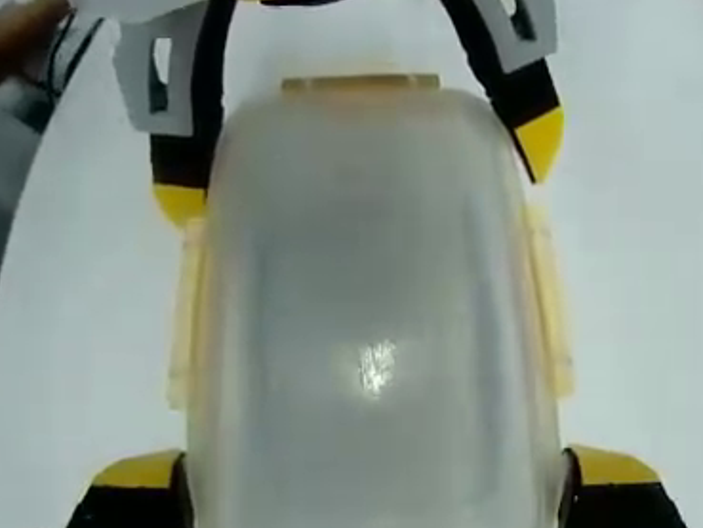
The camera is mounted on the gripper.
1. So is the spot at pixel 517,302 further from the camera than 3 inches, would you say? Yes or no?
Yes
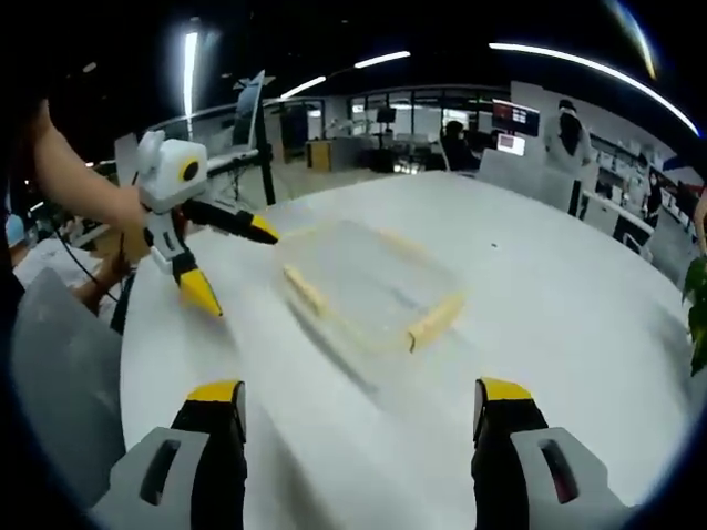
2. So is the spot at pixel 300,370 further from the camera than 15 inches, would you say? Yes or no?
No
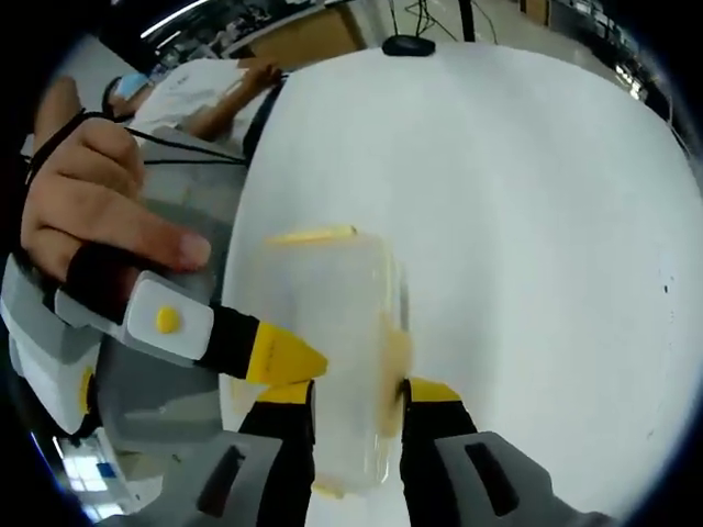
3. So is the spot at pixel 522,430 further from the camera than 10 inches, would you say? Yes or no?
No
